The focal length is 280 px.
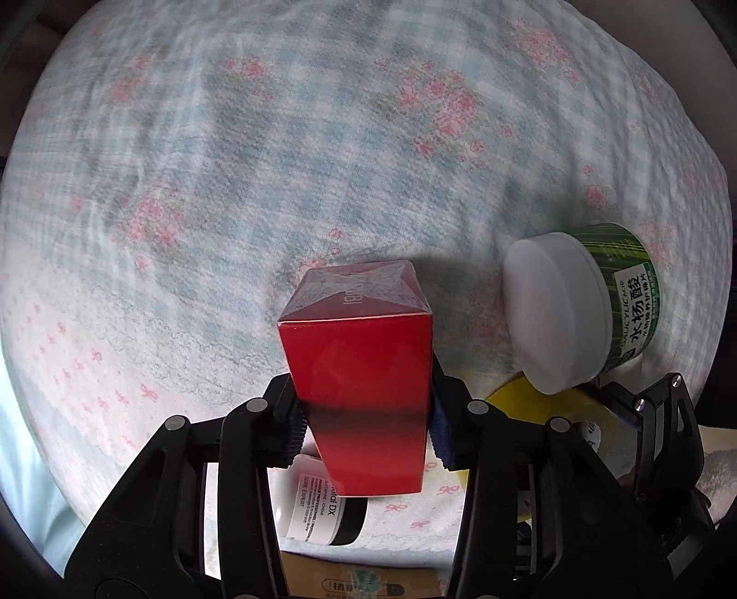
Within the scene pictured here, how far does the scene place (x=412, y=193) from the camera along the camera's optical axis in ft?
0.40

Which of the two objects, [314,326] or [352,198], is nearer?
[314,326]

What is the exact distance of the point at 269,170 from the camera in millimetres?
116

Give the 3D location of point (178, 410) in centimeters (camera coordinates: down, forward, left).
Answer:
(8.2, 13.6, 12.0)

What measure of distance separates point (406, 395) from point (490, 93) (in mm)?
141

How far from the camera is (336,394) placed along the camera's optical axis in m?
0.08

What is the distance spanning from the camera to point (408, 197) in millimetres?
121

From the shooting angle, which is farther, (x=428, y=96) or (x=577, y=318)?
(x=428, y=96)

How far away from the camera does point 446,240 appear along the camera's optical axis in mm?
125

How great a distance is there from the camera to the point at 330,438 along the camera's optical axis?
0.293 ft

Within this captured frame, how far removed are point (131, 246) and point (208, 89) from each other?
9.8 cm

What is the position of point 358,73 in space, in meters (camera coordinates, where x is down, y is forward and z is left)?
(-0.099, 0.108, 0.004)

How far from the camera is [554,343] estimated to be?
3.42 inches

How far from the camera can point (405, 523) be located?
0.16 meters

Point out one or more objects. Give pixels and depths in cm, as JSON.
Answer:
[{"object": "red box", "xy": [364, 383], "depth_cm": 8.1}, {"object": "flowered cloth", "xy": [231, 161], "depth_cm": 11.5}, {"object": "white lid", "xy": [581, 314], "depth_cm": 7.2}]

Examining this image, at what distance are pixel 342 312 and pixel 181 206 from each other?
0.11 m

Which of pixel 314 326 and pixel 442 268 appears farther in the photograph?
pixel 442 268

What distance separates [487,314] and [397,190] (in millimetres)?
75
